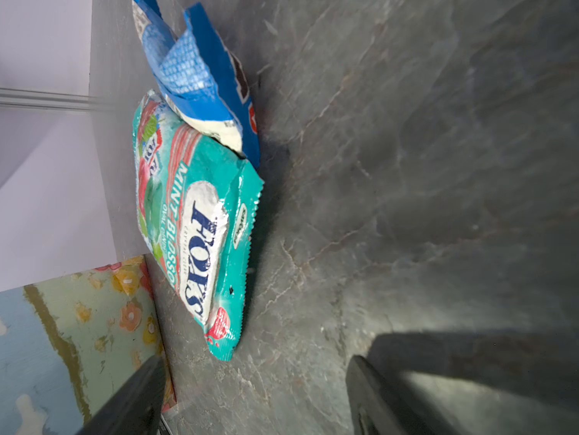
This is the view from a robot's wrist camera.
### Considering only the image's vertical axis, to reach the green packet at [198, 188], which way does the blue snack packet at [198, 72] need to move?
down

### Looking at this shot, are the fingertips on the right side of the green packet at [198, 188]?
Yes

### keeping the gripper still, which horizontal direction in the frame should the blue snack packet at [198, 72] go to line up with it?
right

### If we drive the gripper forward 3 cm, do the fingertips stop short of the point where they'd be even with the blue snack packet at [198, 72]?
Yes

